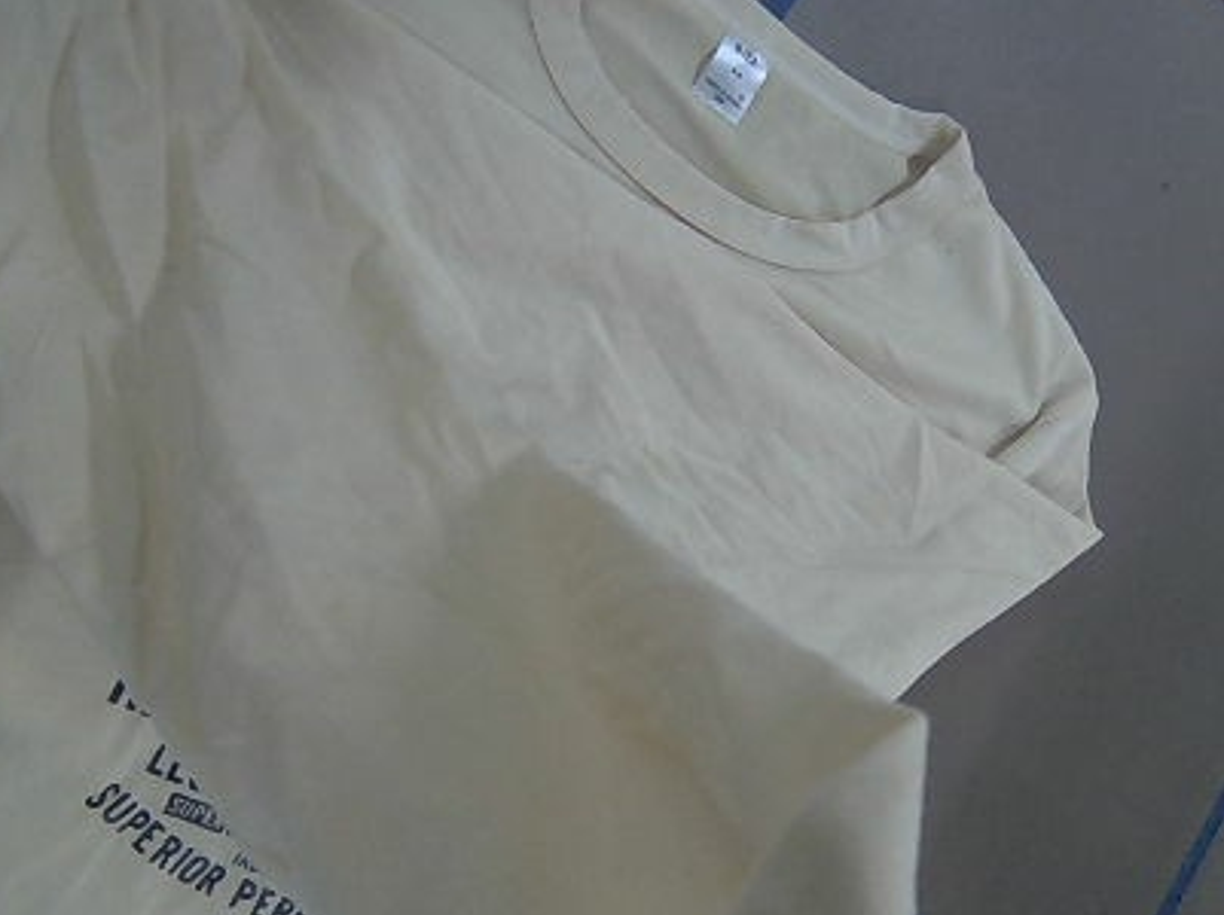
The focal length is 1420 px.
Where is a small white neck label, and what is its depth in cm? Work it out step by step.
Pixel: (731, 77)
Edge pixels: (712, 107), (753, 46)
Apparent size = √((753 − 712)² + (107 − 46)²) = 73 px
Physical size ≈ 2.6 cm
Depth = focal length × physical size ÷ apparent size = 1420 × 2.6 ÷ 73 = 50.6 cm
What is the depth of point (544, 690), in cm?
23.7
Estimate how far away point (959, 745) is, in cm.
58.9
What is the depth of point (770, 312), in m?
0.509
